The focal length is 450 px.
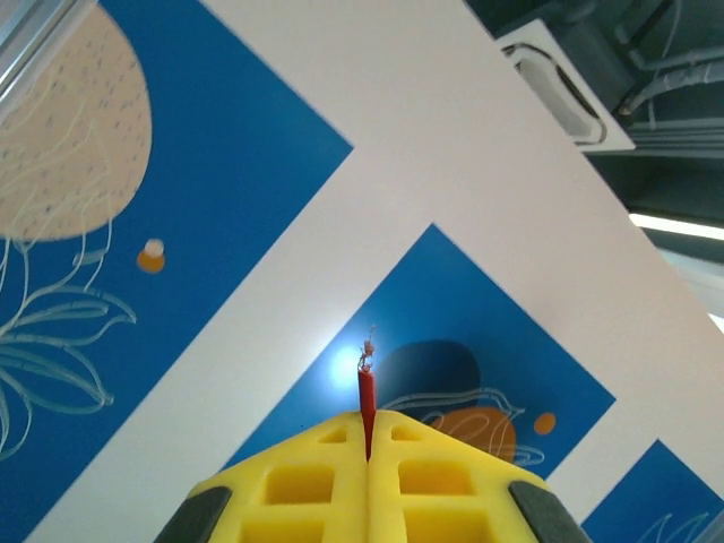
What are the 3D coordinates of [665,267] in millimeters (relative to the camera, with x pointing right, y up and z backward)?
(424, 5, -616)

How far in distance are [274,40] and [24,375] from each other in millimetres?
414

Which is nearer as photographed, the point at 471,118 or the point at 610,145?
the point at 471,118

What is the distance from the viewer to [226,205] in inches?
17.65

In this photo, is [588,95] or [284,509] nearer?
[284,509]

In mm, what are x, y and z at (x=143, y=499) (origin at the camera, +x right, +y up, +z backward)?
(-255, -265, -511)

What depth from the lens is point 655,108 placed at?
7.676 ft

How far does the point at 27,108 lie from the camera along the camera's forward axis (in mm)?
385

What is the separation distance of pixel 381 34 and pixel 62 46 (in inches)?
11.33

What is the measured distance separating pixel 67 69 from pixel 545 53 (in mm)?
2234

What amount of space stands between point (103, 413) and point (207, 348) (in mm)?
130

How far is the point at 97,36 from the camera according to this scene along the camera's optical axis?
1.259ft

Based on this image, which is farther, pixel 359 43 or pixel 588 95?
pixel 588 95

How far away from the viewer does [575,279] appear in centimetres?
58.2

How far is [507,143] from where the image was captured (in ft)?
1.664

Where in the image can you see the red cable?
(365, 396)

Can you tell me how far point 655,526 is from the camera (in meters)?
0.756

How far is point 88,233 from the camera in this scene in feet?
1.389
